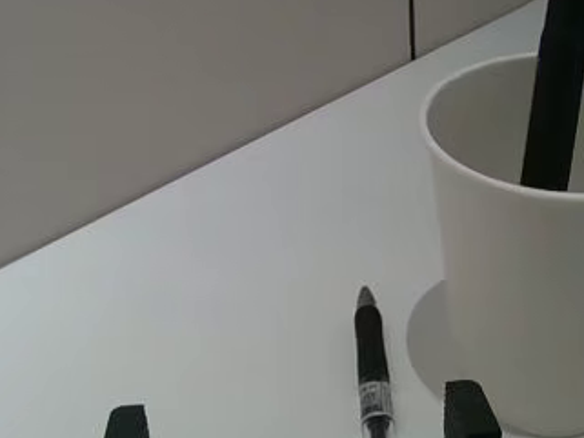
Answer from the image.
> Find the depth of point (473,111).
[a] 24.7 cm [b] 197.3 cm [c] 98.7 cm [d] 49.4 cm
a
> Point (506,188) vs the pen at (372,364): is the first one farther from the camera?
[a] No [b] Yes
a
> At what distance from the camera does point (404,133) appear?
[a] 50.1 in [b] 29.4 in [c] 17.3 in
c
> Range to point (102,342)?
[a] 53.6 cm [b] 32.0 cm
b
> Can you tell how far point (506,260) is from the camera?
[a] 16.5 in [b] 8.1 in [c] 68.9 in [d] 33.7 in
b
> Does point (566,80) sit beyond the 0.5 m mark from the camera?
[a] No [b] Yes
a
